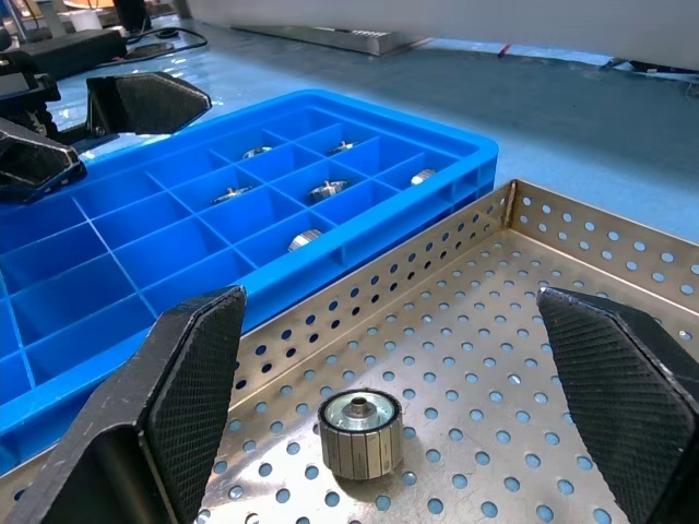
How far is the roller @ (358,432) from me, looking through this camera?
about 16.4 cm
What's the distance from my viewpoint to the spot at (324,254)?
about 21.6 cm
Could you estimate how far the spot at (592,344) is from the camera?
about 8.1 cm
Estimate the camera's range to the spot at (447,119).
about 47.3 cm
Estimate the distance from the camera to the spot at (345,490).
about 17.9 cm
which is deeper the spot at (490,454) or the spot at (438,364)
the spot at (438,364)
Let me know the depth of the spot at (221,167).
about 37.1 cm
